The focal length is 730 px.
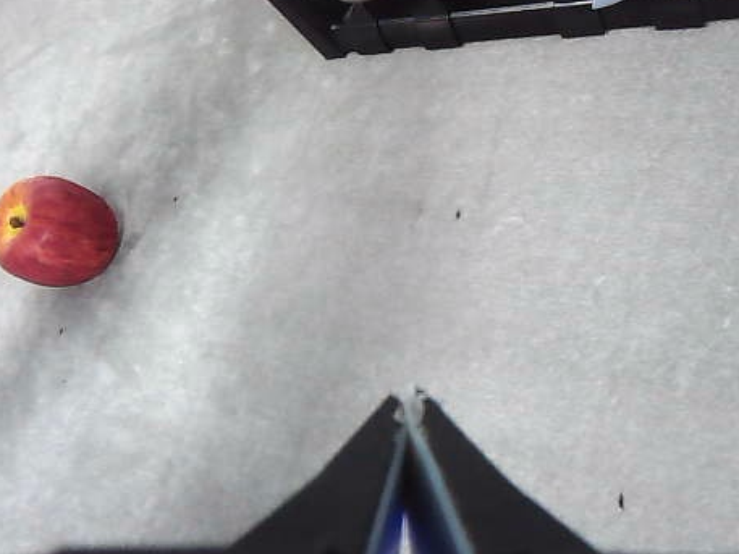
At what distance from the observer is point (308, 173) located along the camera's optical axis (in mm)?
453

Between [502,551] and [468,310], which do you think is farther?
[468,310]

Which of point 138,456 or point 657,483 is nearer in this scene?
point 657,483

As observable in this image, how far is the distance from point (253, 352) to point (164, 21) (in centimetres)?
29.7

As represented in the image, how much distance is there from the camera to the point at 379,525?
8.7 centimetres

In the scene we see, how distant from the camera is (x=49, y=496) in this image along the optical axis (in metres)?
0.474

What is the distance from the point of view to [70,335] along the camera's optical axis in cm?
51.4

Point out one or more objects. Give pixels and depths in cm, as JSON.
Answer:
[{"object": "apple", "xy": [54, 231], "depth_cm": 47.3}, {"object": "rack", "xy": [371, 26], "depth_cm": 43.2}]

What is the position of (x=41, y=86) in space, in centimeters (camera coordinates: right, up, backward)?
(-27.4, 16.0, -63.2)

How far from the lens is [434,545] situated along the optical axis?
0.324 ft

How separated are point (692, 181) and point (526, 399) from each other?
0.128 metres

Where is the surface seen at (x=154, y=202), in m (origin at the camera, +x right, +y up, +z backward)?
(-0.148, 0.052, -0.515)

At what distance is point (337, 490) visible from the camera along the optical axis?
9.3 centimetres

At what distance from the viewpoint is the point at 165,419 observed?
44.6 centimetres

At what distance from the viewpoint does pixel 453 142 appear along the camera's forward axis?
15.95 inches

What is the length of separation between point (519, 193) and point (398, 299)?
8.6cm

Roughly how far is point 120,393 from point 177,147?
0.173 m

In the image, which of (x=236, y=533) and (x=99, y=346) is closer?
(x=236, y=533)
